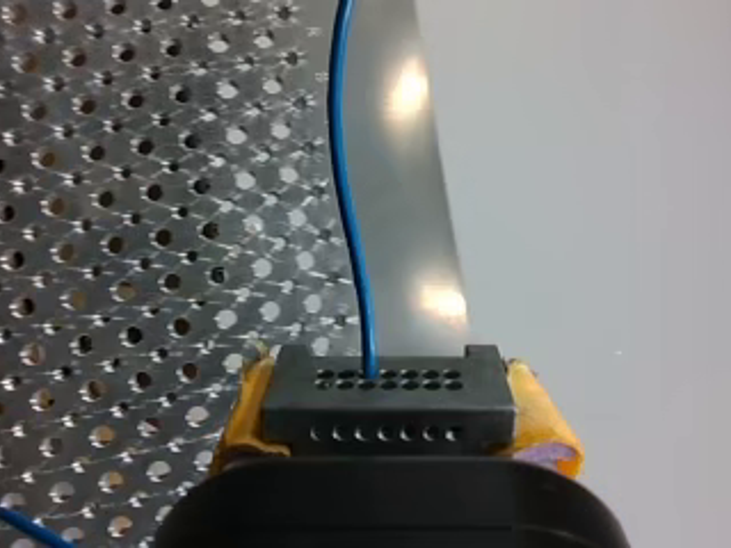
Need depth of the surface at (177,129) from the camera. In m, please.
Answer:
0.302 metres
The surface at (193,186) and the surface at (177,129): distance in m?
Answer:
0.025 metres
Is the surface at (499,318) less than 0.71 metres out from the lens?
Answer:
Yes
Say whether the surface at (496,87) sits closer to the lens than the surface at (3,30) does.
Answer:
No
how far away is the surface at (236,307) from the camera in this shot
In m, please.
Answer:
0.306 metres
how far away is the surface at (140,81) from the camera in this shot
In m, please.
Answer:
0.299 metres
